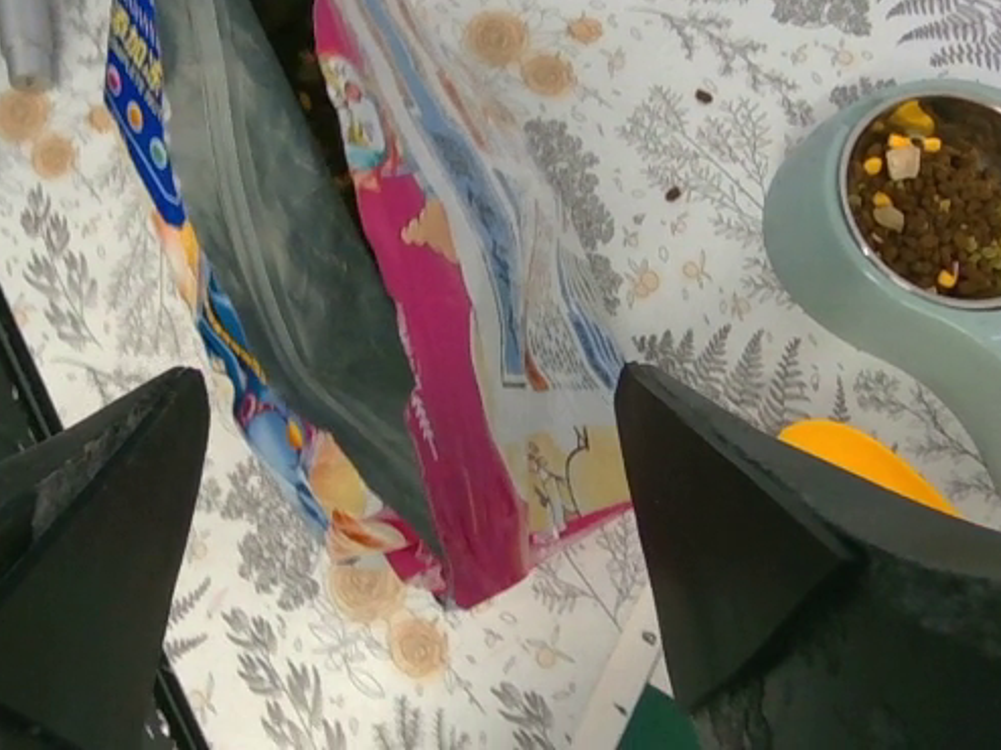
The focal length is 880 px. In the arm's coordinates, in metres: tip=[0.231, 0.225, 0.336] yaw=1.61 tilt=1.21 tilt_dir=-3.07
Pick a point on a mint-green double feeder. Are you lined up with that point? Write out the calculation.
Mint-green double feeder: pixel (999, 349)
Going straight down, the gripper lands at: (466, 513)
Error right in the picture ≈ 0.258 m
Error up in the picture ≈ 0.071 m
Picture right, in the arm's axes = (cos(yaw), sin(yaw)) = (cos(1.61), sin(1.61)) = (-0.039, 0.999)
Picture up, in the arm's axes = (-sin(yaw), cos(yaw)) = (-0.999, -0.039)
Move = error right × picture right + error up × picture up = 0.258 × (-0.039, 0.999) + 0.071 × (-0.999, -0.039) = (-0.081, 0.255) m
New position = tip + move = (0.231, 0.225) + (-0.081, 0.255) = (0.150, 0.480) m
Length of the move = √((-0.081)² + 0.255²) = 0.268 m
Lined up (within 0.02 m)? 0.268 ≥ 0.02, so no
